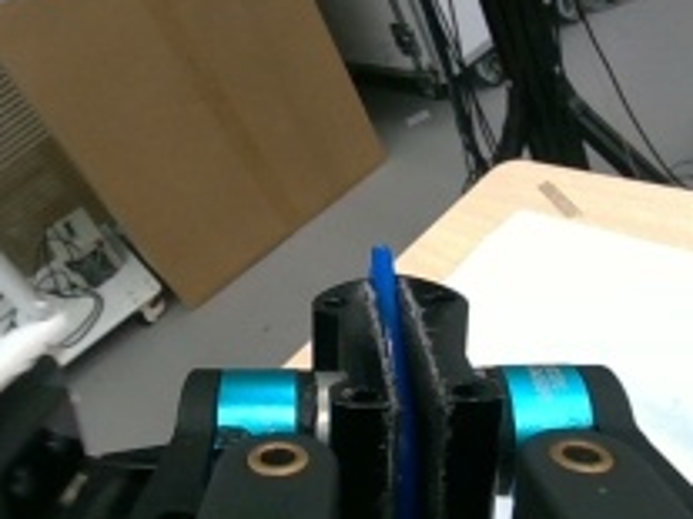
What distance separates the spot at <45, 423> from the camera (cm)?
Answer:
Approximately 20.1 cm.
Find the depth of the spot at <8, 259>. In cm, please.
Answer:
It's about 220.5 cm away.
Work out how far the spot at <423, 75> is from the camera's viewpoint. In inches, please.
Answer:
Looks like 86.9 in.
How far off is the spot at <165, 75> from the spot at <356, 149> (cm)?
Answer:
About 59.9 cm.
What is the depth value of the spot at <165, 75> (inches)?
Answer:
The spot at <165, 75> sits about 68.8 in away.
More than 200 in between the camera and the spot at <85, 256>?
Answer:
no
